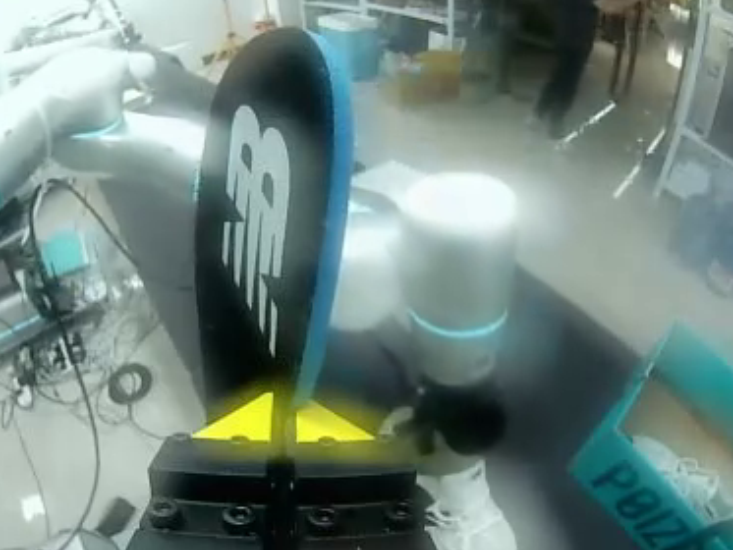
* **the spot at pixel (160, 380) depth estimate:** 59.4 in
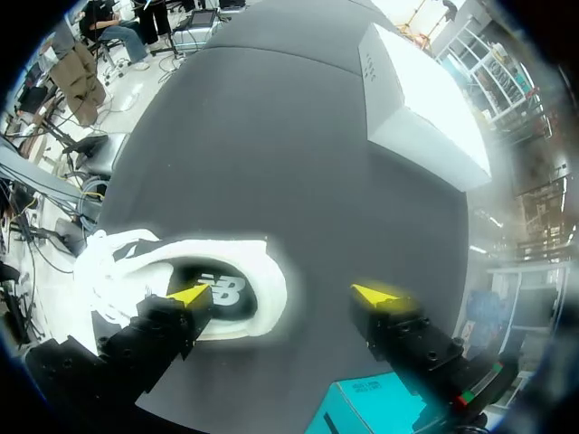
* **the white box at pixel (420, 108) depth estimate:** 7.1 in
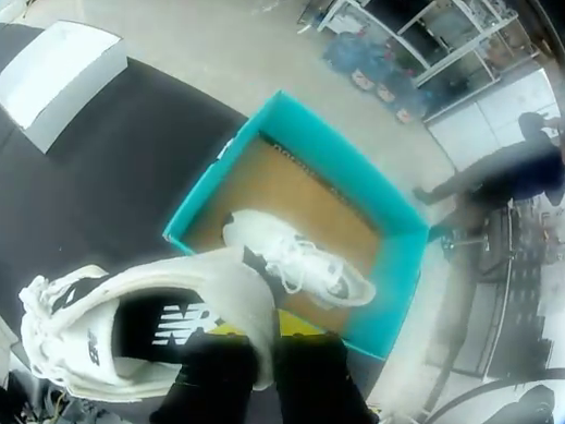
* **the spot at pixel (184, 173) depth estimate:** 15.8 in
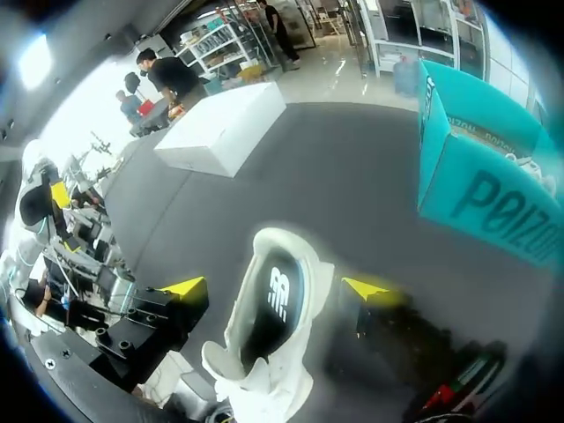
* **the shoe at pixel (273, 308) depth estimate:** 7.0 in
